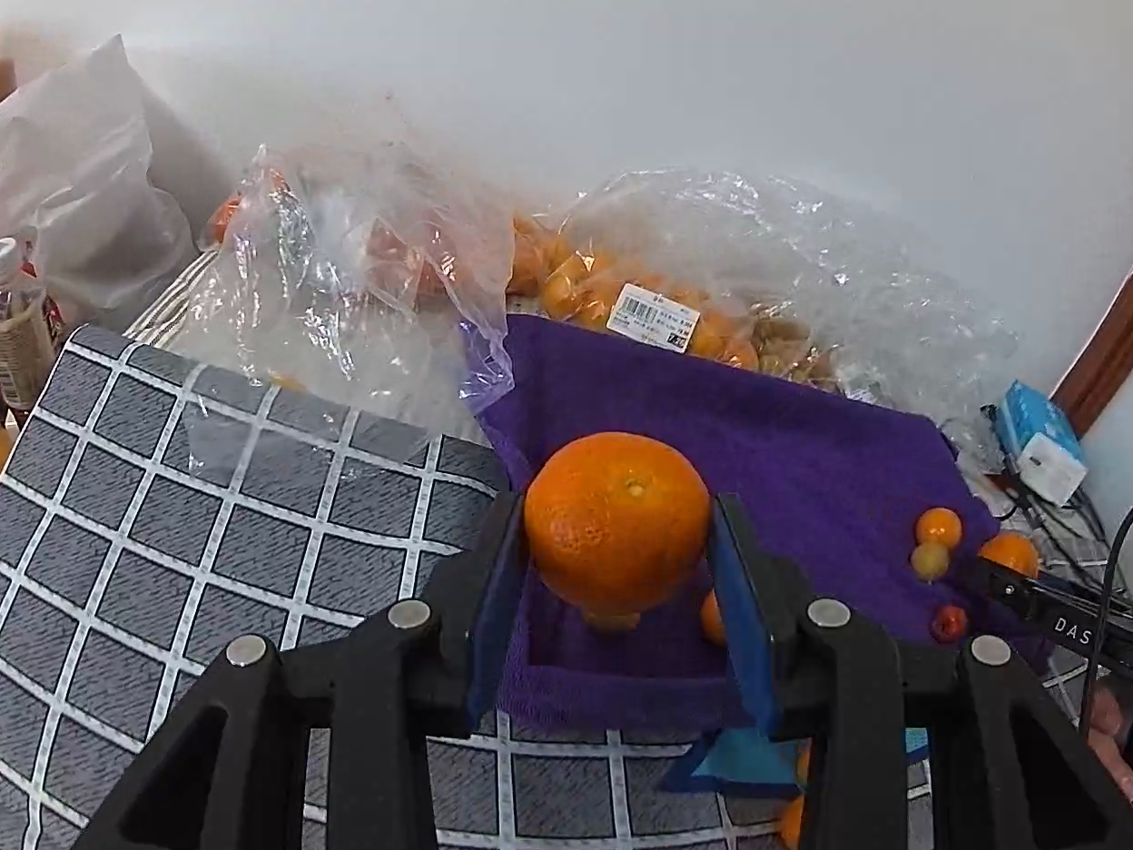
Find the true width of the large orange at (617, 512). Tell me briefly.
I'd estimate 3.8 centimetres.
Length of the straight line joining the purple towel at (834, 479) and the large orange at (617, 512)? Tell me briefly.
Straight line: 29.0 centimetres.
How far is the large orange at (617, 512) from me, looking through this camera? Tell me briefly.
Estimated at 10.2 centimetres.
